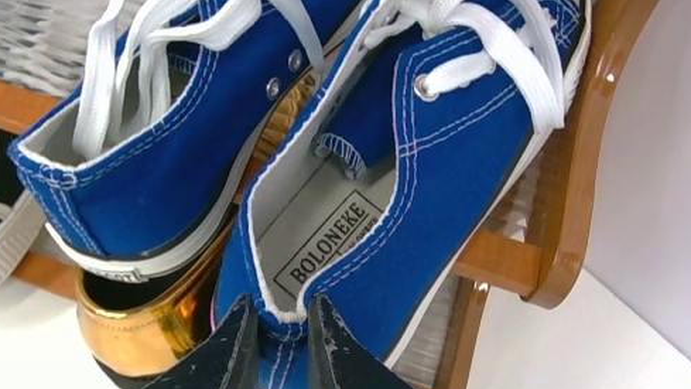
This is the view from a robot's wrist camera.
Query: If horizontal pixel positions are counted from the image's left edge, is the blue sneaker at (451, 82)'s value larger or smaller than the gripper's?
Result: larger
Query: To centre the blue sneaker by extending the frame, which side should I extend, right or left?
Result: right
